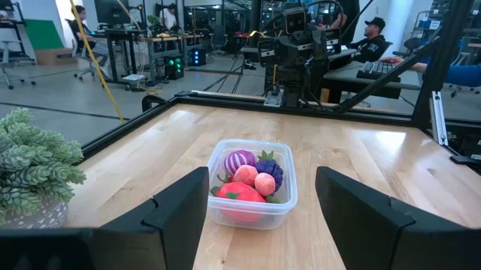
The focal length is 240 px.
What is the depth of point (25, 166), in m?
0.223
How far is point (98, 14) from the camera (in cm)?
362.6
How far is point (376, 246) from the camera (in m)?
0.066
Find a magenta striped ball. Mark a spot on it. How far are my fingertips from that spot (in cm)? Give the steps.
Where the fingertips would meet: pixel (265, 179), depth ~ 11.0 cm
Magenta striped ball: pixel (241, 157), depth ~ 37.8 cm
Forward = object depth - fingertip depth = 37.8 - 11.0 = 26.8 cm
Right of the fingertips ~ -1.2 cm
Down from the fingertips ~ 1.3 cm
Total distance = sqrt(forward**2 + right**2 + down**2) = sqrt(26.8**2 + (-1.2)**2 + 1.3**2) = 26.9 cm
